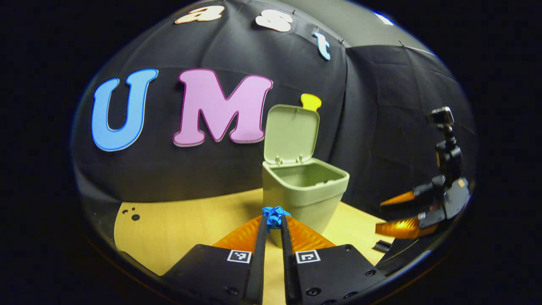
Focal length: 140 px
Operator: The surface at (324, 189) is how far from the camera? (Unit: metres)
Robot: 0.278
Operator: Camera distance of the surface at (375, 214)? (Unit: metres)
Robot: 0.646
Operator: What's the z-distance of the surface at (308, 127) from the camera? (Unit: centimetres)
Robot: 44.8
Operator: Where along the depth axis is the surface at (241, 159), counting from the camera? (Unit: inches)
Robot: 22.1
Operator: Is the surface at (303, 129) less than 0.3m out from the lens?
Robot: no
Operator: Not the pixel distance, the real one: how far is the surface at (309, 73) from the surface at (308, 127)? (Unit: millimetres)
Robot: 369
